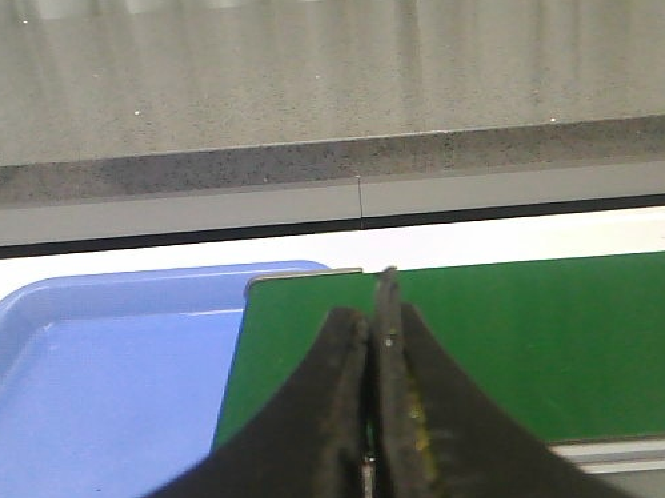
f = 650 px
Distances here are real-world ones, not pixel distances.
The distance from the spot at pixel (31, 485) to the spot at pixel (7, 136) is 36.9 cm.
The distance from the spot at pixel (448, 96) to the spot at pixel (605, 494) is 60.9 cm.
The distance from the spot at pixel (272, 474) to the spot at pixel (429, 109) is 57.4 cm.
